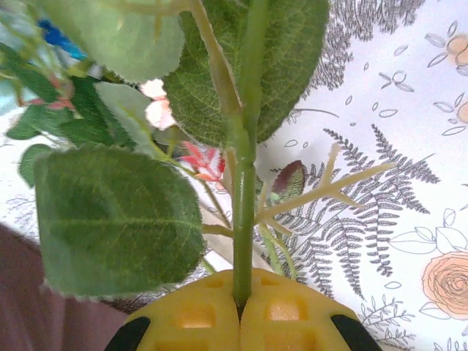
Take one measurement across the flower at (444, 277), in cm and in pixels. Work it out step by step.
Physical size ≈ 3.5 cm
Edges: (444, 254), (444, 311)
Size in pixels = 311 - 254 = 57 px
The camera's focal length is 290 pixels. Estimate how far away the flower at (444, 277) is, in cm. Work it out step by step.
Distance from the camera = focal length · physical size / size in pixels = 290 · 3.5 / 57 = 17.8 cm
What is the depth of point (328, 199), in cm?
18.6
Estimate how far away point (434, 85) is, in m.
0.16
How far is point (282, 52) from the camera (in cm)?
8.4
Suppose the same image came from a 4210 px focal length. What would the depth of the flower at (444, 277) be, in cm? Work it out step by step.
Distance from the camera = focal length · physical size / size in pixels = 4210 · 3.5 / 57 = 258.5 cm
